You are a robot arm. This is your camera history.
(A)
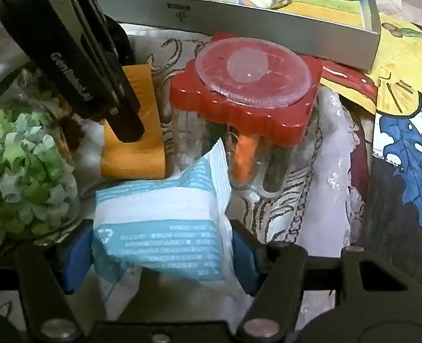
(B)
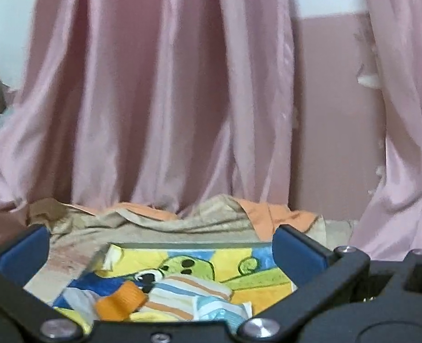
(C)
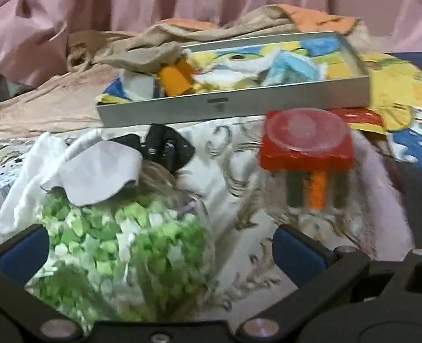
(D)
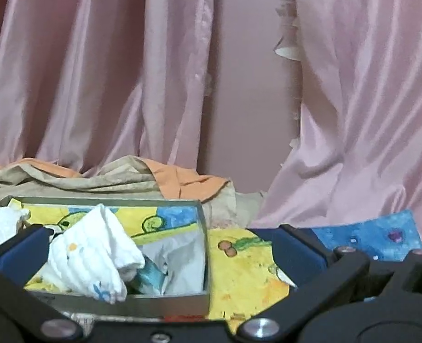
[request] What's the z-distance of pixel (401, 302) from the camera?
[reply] 6.4 cm
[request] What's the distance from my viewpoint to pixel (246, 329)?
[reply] 6.0 cm
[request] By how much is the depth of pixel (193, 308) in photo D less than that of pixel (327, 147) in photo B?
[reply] 13.9 cm
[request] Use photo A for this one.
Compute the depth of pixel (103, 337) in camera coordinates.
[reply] 5.6 cm
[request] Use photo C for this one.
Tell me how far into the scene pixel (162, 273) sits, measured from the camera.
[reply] 22.8 cm
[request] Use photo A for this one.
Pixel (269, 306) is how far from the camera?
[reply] 6.8 cm
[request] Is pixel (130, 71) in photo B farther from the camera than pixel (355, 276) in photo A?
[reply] yes
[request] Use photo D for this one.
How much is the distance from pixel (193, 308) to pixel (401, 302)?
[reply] 43.8 cm
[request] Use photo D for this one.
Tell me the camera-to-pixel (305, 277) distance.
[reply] 10.8 cm
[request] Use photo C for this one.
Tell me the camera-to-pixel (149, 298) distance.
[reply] 21.4 cm
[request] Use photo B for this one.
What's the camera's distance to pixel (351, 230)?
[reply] 59.5 cm
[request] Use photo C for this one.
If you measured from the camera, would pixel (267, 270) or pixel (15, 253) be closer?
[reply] pixel (15, 253)
